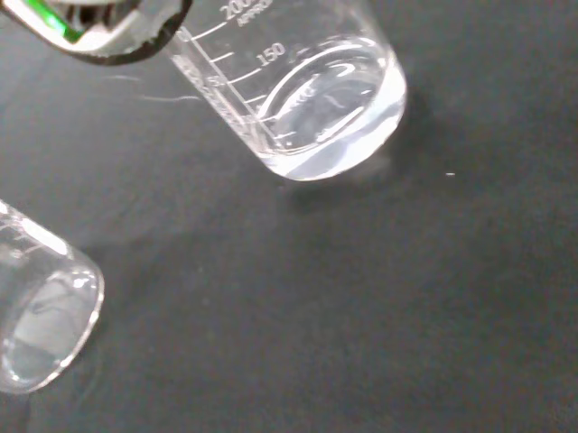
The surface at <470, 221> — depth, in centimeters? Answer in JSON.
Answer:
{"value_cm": 16.1}
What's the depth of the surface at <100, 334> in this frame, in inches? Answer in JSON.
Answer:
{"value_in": 8.7}
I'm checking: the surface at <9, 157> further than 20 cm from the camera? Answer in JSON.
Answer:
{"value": true}
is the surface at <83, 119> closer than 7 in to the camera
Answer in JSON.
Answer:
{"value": false}
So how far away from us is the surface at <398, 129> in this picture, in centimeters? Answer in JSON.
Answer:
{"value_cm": 19.9}
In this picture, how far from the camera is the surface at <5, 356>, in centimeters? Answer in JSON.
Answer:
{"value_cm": 21.9}
